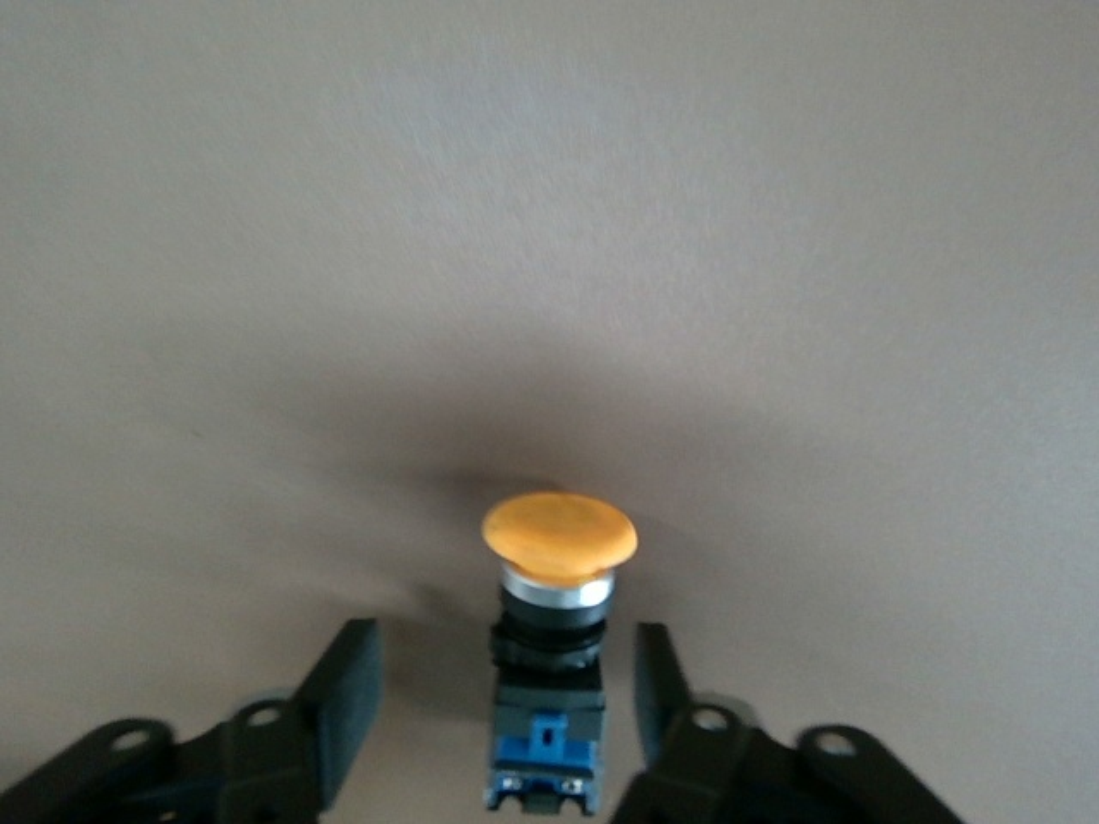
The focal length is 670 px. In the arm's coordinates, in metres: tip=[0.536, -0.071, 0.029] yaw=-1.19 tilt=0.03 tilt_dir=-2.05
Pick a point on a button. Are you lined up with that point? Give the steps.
Button: pixel (553, 649)
Going straight down, the gripper lands at: (511, 641)
Error right in the picture ≈ 0.011 m
Error up in the picture ≈ -0.001 m
Picture right, in the arm's axes = (cos(yaw), sin(yaw)) = (cos(-1.19), sin(-1.19)) = (0.372, -0.928)
Picture up, in the arm's axes = (-sin(yaw), cos(yaw)) = (0.928, 0.372)
Move = error right × picture right + error up × picture up = 0.011 × (0.372, -0.928) + (-0.001) × (0.928, 0.372) = (0.003, -0.011) m
Goal = tip + move = (0.536, -0.071) + (0.003, -0.011) = (0.539, -0.082) m
Distance to move = √(0.003² + (-0.011)²) = 0.011 m
Lined up (within 0.02 m)? 0.011 < 0.02, so yes
